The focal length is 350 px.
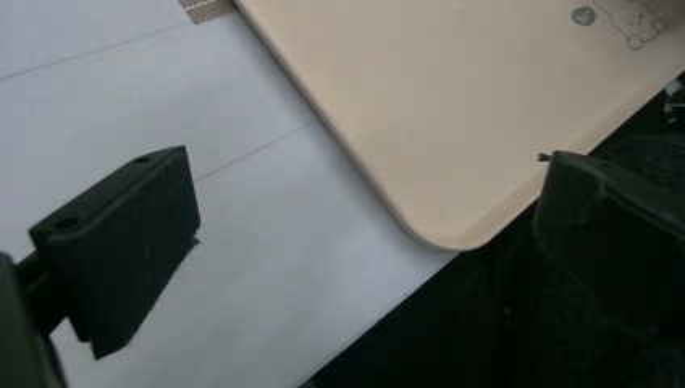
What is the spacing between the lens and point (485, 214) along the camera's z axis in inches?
7.87

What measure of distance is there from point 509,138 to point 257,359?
19.5 cm

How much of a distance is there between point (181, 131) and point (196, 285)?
7.9 centimetres

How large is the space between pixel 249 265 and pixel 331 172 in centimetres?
6.6

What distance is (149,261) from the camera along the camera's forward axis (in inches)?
2.75

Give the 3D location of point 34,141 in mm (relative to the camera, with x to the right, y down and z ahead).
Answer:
(-141, -24, 159)

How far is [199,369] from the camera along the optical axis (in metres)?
0.142

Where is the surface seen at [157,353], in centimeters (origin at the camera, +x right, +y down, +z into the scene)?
(-7.4, 6.5, 14.0)

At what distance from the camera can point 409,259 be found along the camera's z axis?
183 mm

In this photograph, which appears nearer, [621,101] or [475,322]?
[475,322]

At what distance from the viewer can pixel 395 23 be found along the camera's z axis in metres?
0.239

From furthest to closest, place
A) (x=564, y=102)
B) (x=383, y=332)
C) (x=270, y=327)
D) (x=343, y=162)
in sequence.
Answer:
1. (x=564, y=102)
2. (x=343, y=162)
3. (x=383, y=332)
4. (x=270, y=327)

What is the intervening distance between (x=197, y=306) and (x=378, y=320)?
0.084m

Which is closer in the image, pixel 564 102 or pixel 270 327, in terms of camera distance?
pixel 270 327

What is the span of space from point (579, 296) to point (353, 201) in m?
0.151

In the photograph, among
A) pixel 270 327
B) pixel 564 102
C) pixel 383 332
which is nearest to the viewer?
pixel 270 327

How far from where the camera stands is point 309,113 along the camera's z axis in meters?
0.202

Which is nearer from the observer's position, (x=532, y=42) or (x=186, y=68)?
(x=186, y=68)

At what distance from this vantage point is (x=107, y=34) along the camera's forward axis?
0.622 feet

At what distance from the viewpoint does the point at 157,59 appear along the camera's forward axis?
0.192 m

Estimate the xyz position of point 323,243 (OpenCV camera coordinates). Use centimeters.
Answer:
(-0.8, 2.5, 17.5)

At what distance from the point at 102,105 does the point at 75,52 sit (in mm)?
36

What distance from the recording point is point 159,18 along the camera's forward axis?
202mm
